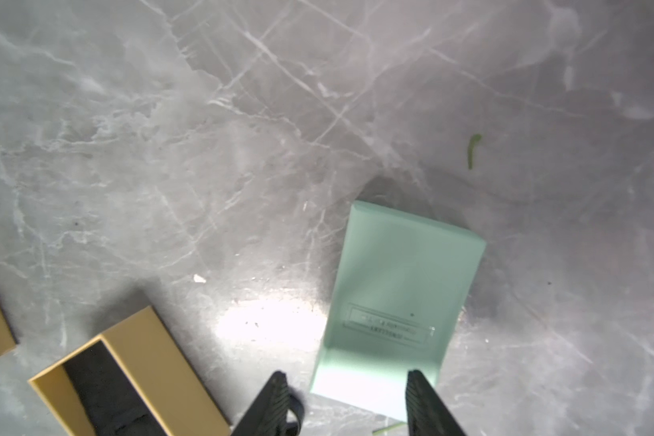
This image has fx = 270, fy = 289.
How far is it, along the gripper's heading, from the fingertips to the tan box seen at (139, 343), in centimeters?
3 cm
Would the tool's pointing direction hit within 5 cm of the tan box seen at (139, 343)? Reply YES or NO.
NO
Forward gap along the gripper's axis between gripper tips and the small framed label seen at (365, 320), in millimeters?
17 mm
